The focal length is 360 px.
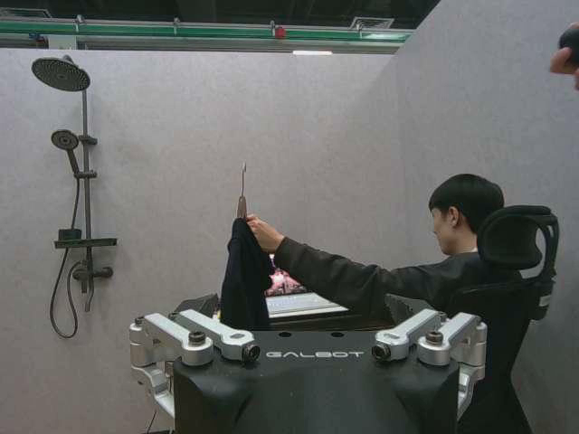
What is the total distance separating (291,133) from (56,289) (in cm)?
156.9

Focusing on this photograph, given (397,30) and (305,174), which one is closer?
(305,174)

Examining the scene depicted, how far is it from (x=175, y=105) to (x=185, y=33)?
217.2cm

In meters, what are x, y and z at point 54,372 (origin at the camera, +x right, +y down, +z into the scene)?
(-1.227, 0.817, 1.866)

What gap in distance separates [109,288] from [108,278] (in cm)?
6.0

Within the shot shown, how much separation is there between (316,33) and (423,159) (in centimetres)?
267.8

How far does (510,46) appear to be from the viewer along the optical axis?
1334 millimetres

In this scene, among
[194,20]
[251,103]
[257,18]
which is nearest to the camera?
[251,103]

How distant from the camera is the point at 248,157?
2067 millimetres

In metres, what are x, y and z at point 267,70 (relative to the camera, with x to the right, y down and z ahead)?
(-0.109, -0.889, 2.123)

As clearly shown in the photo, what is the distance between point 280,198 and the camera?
6.875 ft

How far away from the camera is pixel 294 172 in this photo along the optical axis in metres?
2.117

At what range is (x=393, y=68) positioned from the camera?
88.40 inches

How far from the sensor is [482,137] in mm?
1509

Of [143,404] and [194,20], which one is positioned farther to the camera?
[194,20]

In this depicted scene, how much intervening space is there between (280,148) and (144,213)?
0.862 m

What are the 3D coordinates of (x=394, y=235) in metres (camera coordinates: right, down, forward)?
(0.677, 0.104, 2.191)

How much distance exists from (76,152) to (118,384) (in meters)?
1.293

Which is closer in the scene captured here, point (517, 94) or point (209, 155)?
point (517, 94)

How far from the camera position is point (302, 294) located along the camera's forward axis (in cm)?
184.5

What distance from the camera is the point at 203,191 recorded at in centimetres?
203.2

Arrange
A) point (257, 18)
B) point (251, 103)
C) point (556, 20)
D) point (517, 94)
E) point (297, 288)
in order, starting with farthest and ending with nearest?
1. point (257, 18)
2. point (251, 103)
3. point (297, 288)
4. point (517, 94)
5. point (556, 20)

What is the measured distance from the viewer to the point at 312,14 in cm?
486.0
